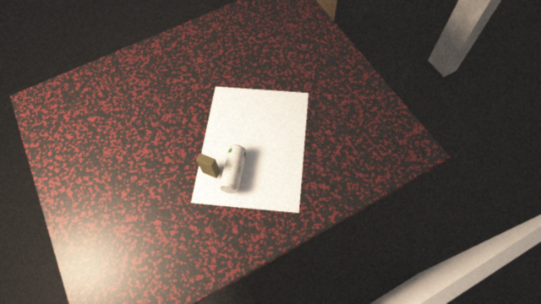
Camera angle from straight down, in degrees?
26°
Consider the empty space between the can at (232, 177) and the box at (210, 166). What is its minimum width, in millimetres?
14 mm
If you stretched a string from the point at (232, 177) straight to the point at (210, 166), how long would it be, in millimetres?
70 mm
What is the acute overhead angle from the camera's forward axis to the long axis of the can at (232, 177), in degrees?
14°
